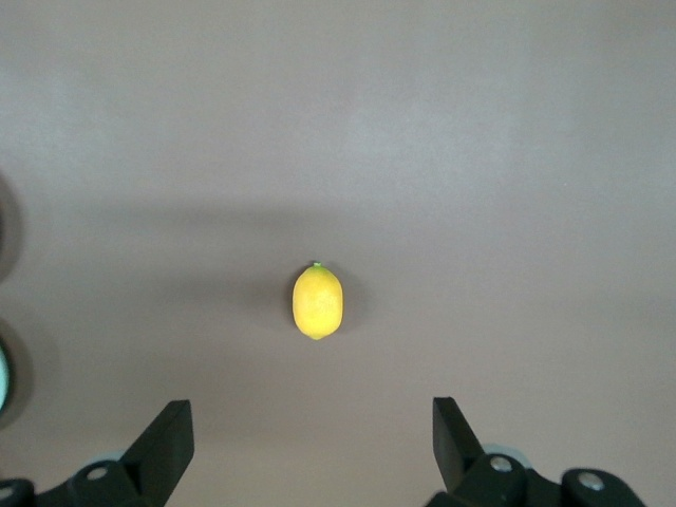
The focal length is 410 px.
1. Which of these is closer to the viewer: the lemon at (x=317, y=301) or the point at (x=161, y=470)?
the point at (x=161, y=470)
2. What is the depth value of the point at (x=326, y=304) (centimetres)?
approximately 47.0 centimetres
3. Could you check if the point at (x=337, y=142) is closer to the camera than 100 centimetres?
yep
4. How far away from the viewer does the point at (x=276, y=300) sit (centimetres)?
approximately 52.9 centimetres
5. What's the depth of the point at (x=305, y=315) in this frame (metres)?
approximately 0.472 metres
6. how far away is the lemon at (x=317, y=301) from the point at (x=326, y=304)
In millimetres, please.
approximately 12 millimetres
